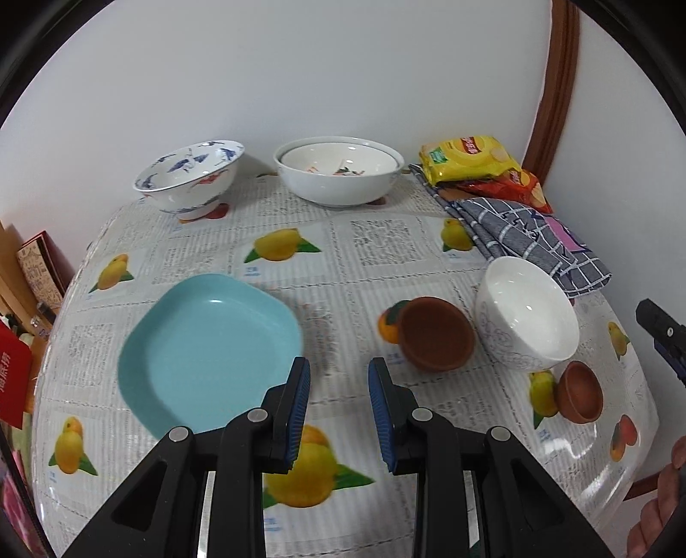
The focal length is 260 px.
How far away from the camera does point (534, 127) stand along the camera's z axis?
0.421m

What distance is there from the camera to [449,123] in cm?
42.2

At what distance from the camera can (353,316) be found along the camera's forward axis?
245 mm

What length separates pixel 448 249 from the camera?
0.323 m

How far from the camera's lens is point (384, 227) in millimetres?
328

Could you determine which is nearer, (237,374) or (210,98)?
(237,374)

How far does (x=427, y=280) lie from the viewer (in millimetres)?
283

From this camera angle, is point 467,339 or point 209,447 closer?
point 209,447

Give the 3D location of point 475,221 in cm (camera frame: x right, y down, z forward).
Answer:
(19.0, -10.8, 32.2)

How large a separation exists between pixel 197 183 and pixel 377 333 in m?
0.274

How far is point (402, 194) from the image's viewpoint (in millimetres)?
410

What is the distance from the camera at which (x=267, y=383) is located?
18.9 cm

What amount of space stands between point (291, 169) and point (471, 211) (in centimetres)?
24.8

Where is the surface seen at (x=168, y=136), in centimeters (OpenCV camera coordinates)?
(-30.4, -28.9, 33.0)

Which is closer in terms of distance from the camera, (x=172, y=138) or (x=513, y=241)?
(x=513, y=241)

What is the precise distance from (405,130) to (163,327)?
0.510 metres

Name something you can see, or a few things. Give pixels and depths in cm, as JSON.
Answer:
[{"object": "desk", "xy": [343, 258], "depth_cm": 29.6}]

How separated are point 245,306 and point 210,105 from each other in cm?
37.3
